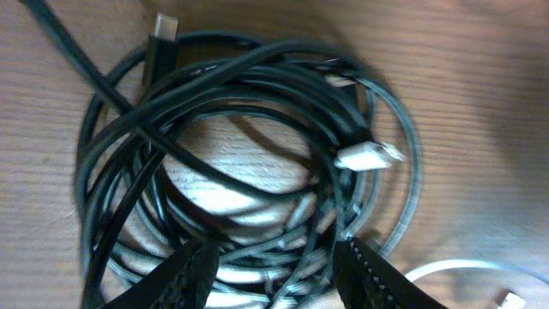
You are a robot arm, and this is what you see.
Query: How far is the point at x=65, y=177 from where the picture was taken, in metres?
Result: About 0.117 metres
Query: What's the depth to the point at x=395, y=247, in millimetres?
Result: About 164 millimetres
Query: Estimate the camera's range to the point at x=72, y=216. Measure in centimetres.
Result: About 12.2 centimetres
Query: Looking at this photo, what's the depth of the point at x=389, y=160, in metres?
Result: About 0.143 metres
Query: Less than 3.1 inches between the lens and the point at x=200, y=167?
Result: No
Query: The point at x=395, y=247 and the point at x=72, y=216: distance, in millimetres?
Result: About 169 millimetres
